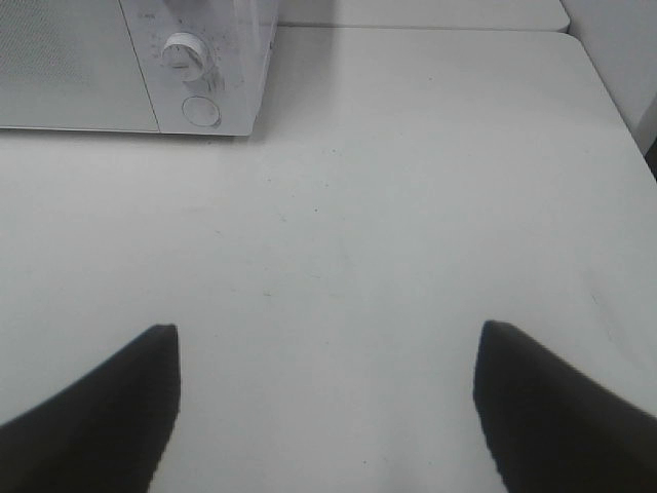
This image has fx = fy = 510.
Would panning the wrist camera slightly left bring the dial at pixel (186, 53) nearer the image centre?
Yes
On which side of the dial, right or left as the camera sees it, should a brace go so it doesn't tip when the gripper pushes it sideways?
Left
